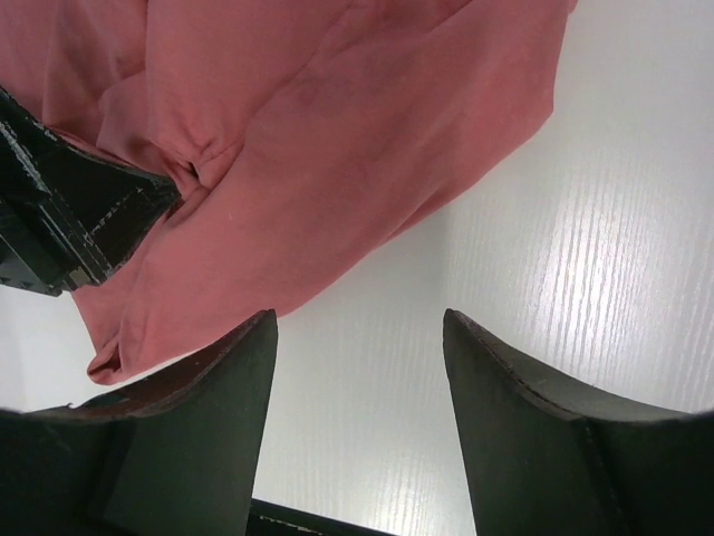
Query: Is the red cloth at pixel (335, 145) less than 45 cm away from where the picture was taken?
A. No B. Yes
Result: B
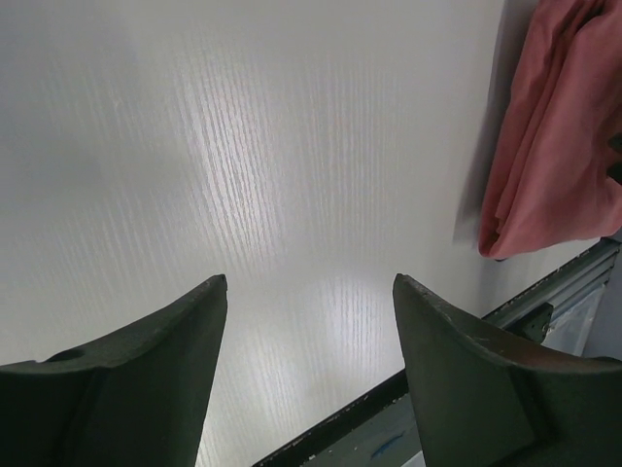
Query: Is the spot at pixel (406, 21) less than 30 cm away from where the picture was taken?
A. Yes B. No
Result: A
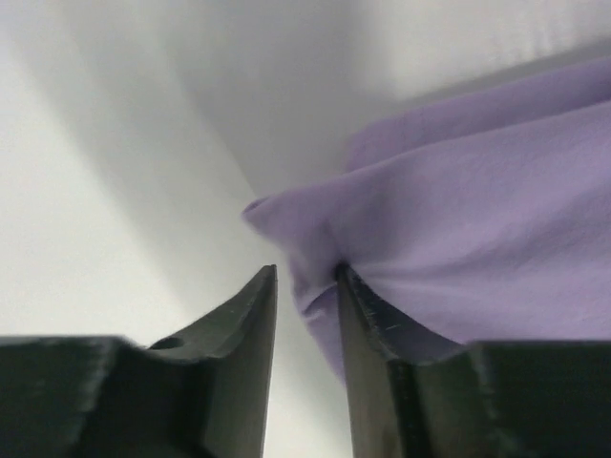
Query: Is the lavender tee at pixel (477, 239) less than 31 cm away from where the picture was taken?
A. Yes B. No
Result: A
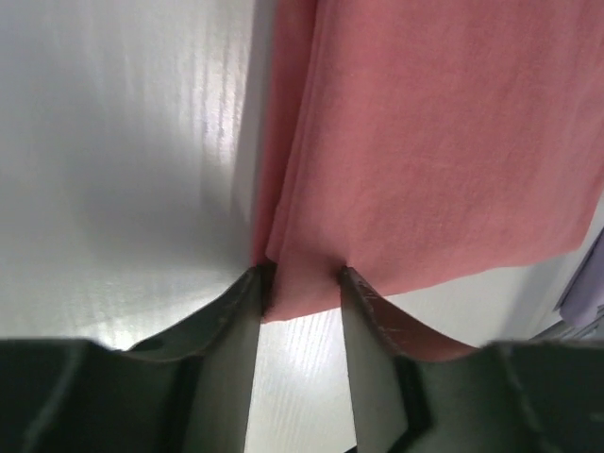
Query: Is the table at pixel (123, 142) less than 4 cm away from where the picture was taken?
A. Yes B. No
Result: B
